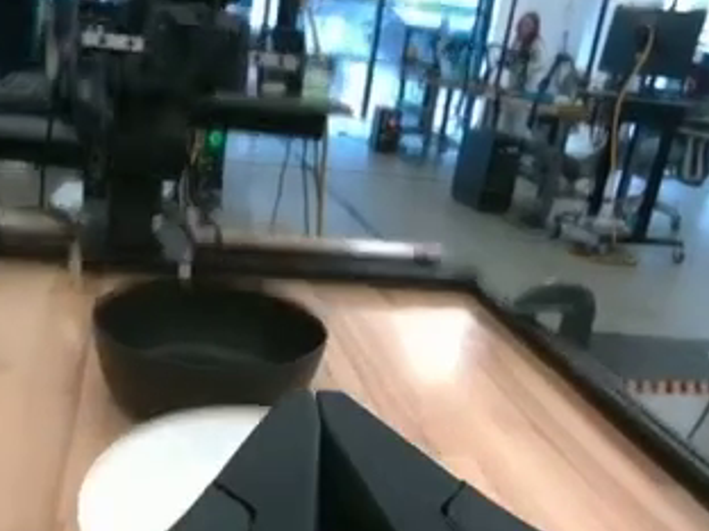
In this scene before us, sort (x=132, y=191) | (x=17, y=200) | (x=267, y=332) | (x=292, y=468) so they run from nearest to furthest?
(x=292, y=468) → (x=267, y=332) → (x=132, y=191) → (x=17, y=200)

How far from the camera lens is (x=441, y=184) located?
5.070m

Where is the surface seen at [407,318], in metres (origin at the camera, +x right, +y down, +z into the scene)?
(0.048, 0.052, 0.728)

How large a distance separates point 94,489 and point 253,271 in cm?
49.8

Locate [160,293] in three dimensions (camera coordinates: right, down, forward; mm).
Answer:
(-147, 21, 542)

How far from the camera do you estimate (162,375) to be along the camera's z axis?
40.7cm

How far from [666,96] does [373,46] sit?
165.1cm

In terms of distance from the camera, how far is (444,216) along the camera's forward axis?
4218 millimetres

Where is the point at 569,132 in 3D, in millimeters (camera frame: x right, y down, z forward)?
(1155, -725, 4278)

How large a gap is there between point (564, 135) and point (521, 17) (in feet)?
2.867

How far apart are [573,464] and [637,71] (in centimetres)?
398.3

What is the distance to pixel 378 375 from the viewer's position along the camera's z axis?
58.4cm

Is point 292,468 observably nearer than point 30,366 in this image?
Yes

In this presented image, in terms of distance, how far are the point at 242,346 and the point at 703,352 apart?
2.751 metres

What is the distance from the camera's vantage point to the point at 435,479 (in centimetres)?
7.7

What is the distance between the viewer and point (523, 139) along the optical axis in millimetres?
4302

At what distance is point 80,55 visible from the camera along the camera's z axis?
0.526m

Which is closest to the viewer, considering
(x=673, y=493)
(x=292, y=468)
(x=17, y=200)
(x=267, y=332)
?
(x=292, y=468)

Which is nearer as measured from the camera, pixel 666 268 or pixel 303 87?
pixel 303 87

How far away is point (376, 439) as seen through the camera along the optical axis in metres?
0.088

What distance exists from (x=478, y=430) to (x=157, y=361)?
0.237 meters

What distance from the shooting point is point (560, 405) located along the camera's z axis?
59.4 centimetres

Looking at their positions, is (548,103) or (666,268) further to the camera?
(548,103)
